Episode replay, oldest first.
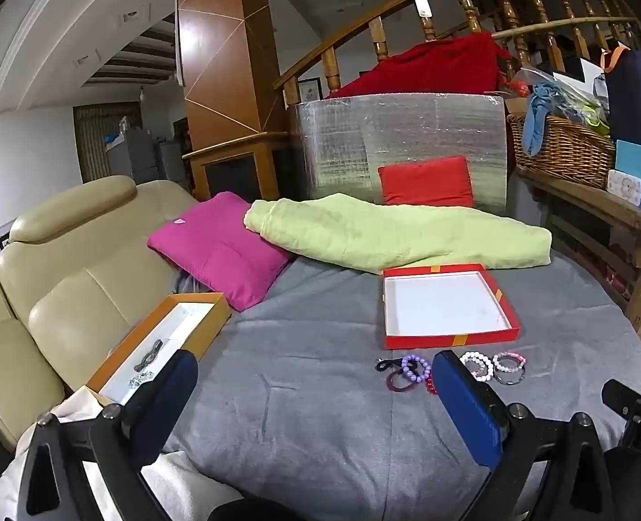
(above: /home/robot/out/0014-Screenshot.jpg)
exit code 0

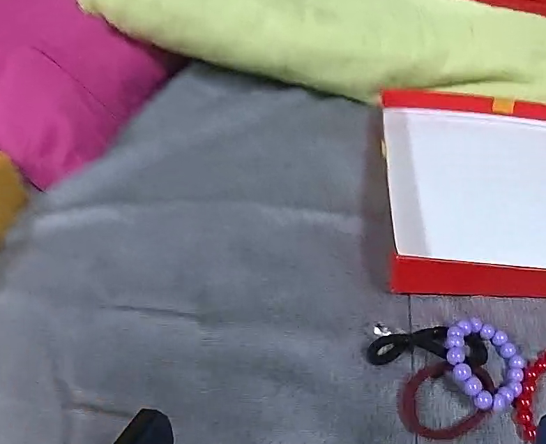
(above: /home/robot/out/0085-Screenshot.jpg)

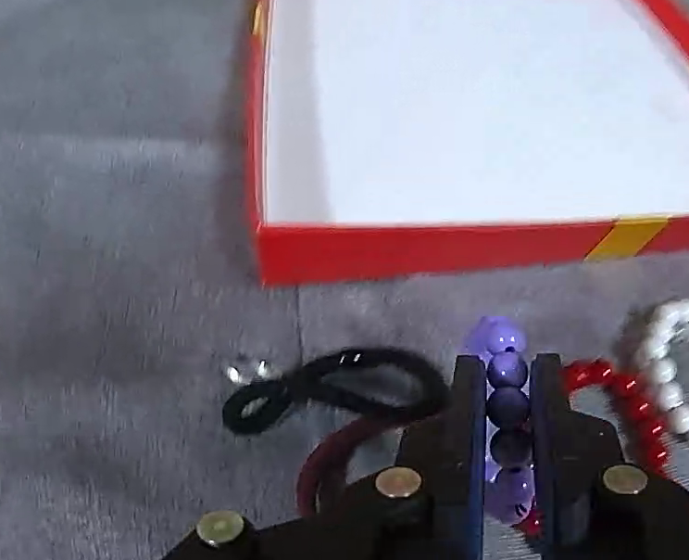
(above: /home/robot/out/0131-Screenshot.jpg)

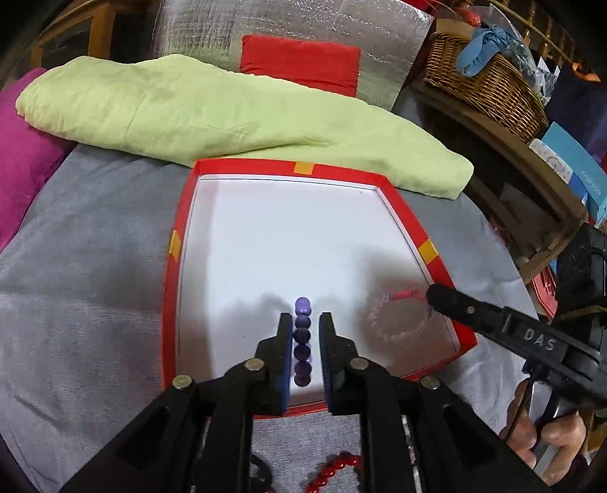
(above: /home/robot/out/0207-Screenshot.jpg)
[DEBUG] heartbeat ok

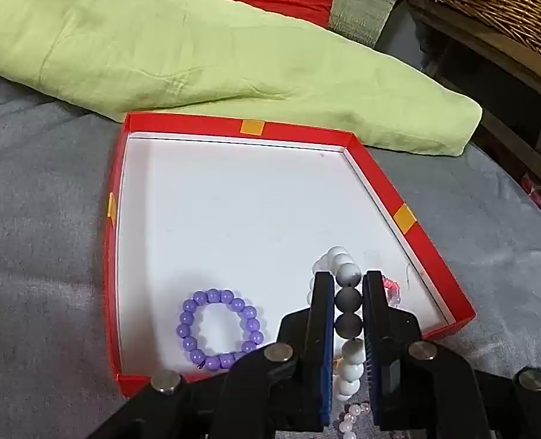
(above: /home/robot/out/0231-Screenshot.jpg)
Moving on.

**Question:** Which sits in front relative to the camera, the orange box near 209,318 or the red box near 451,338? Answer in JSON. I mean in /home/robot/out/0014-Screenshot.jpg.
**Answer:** {"answer": "red box"}

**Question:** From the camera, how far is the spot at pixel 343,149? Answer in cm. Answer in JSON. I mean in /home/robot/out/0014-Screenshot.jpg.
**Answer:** {"answer_cm": 122.0}

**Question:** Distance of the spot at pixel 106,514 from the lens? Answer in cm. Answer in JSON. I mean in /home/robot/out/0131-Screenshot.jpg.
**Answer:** {"answer_cm": 15.5}

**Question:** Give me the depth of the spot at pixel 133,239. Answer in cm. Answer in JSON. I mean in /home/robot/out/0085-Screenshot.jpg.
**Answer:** {"answer_cm": 32.9}

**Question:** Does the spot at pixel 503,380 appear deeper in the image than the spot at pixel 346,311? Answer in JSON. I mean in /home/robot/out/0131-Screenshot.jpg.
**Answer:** {"answer": false}

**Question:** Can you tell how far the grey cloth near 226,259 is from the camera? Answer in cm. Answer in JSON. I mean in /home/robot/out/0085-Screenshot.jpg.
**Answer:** {"answer_cm": 29.9}

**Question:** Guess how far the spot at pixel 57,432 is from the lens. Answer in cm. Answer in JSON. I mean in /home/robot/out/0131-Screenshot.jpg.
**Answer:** {"answer_cm": 16.7}

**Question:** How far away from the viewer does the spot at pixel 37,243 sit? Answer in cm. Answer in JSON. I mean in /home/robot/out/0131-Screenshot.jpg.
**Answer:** {"answer_cm": 20.8}

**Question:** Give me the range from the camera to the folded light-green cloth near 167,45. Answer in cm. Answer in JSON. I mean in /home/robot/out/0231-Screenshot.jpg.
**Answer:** {"answer_cm": 36.0}

